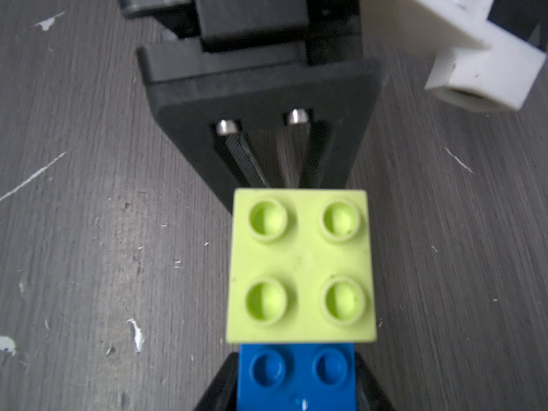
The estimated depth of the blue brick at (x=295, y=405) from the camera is 3 in.
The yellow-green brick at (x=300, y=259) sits 3 in from the camera.
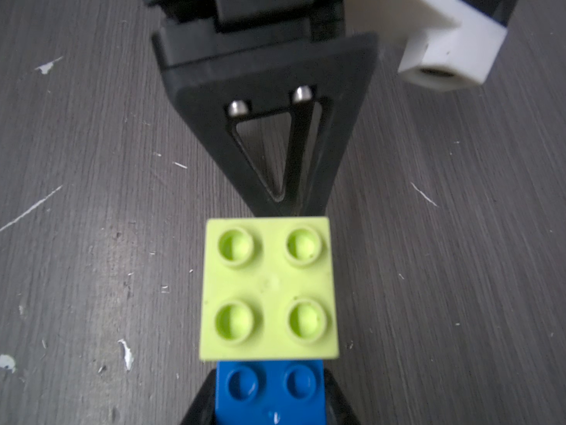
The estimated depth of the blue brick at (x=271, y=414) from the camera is 3 in.
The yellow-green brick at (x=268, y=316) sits 3 in from the camera.
